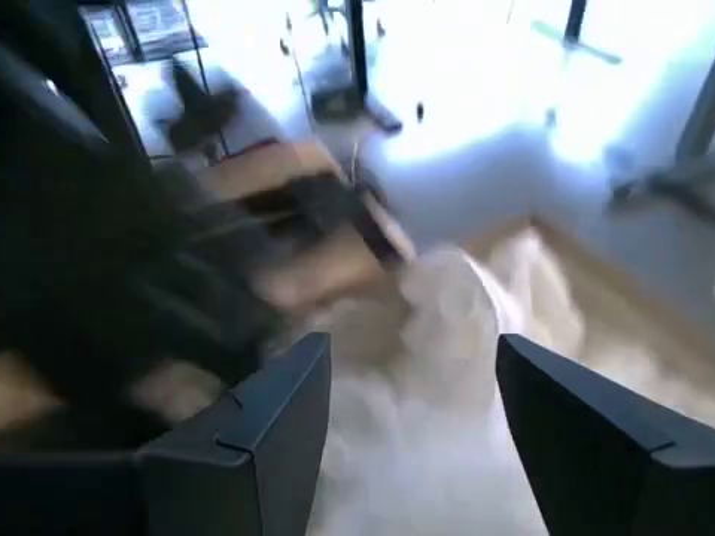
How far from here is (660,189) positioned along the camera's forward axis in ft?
5.724

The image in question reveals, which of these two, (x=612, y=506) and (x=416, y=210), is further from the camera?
(x=416, y=210)

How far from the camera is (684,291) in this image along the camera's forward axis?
4.613 ft

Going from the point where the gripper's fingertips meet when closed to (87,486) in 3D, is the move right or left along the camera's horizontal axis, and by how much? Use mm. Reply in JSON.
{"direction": "left", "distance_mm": 33}

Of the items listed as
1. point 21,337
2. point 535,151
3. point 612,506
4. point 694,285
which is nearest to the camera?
point 612,506

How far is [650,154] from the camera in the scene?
6.249 ft

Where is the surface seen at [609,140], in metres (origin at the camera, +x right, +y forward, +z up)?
(1.056, 1.987, 0.533)

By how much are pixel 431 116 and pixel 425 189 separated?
553 millimetres

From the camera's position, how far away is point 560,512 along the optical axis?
7.7cm

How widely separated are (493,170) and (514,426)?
1935mm

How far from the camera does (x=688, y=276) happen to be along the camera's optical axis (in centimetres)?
144.5

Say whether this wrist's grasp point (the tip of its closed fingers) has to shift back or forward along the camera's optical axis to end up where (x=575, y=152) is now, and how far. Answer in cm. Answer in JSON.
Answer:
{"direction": "forward", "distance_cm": 183.9}

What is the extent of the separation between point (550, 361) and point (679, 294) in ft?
5.282

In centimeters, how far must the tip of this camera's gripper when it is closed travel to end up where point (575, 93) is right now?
255.7

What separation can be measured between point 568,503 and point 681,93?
274.9 cm

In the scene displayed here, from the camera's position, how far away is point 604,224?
1645mm

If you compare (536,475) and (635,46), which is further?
(635,46)

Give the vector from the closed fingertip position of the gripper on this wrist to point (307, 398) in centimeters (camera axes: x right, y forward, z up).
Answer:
(-2.2, -2.7, -0.3)

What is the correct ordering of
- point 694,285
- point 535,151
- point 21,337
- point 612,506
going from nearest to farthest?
point 612,506, point 21,337, point 694,285, point 535,151

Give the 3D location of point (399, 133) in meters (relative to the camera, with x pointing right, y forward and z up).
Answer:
(0.189, 2.132, 0.595)

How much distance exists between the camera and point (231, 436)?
0.062 metres

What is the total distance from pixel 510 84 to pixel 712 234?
48.30 inches

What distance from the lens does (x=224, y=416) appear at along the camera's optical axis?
0.068 meters

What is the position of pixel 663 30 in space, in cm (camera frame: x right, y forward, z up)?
(173.8, 268.1, 135.0)

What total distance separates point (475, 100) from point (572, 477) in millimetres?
2444

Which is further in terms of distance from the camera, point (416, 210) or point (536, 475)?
point (416, 210)

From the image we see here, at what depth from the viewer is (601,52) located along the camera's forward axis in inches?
100.92
